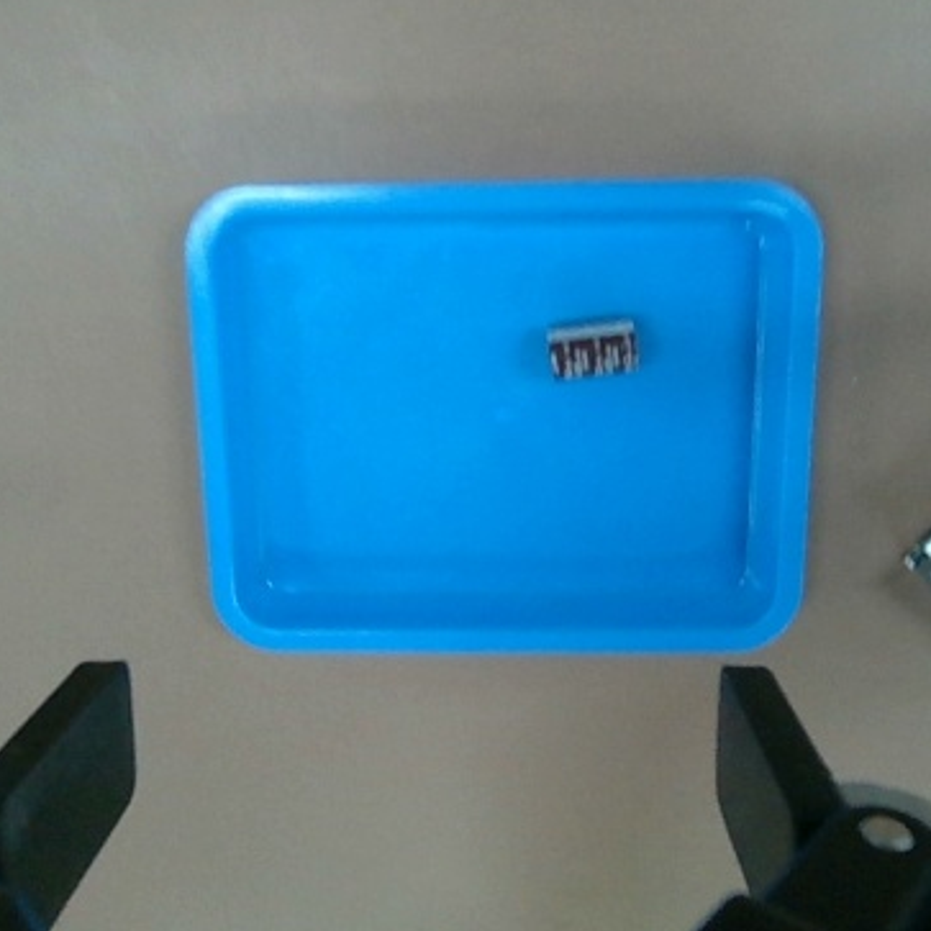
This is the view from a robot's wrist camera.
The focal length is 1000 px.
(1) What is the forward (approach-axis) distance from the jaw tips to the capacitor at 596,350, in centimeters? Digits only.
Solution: 37.5
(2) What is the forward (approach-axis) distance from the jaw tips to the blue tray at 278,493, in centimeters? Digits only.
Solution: 40.8
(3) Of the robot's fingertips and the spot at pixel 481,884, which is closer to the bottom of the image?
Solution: the spot at pixel 481,884
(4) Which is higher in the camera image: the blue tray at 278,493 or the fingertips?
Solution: the blue tray at 278,493
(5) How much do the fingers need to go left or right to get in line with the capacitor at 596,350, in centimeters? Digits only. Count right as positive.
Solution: 6.8
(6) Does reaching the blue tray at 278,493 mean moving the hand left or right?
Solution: left
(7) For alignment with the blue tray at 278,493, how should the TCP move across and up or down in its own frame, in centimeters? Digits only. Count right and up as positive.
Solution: (-11.2, -5.9)
